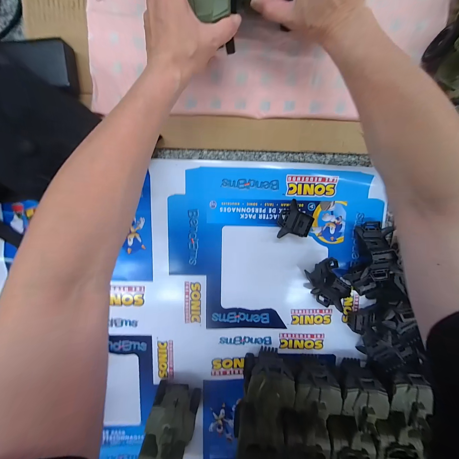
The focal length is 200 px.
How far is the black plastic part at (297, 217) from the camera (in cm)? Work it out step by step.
Endpoints: (295, 199), (295, 235)
Actual size: about 6.3 cm
Size in pixels = 235 - 199 = 36 px
Depth = focal length * actual size / size in pixels = 200 * 6.3 / 36 = 35.0 cm
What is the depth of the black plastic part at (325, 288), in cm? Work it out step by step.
Endpoints: (316, 263), (343, 313)
Actual size: about 10.0 cm
Size in pixels = sqrt((343 - 316)^2 + (313 - 263)^2) = 57 px
Depth = focal length * actual size / size in pixels = 200 * 10.0 / 57 = 35.1 cm
